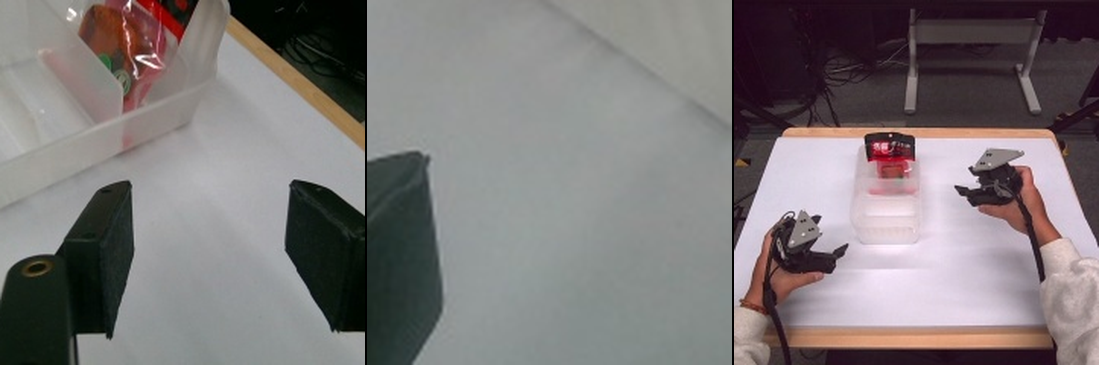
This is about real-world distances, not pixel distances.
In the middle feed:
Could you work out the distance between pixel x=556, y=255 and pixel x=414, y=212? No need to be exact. Roughly 9cm.
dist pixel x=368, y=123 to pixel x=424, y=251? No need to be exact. Roughly 14cm.
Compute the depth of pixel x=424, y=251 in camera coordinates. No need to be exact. Roughly 10cm.
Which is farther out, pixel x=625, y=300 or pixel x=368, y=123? Pixel x=368, y=123.
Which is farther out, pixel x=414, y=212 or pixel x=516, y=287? Pixel x=516, y=287.
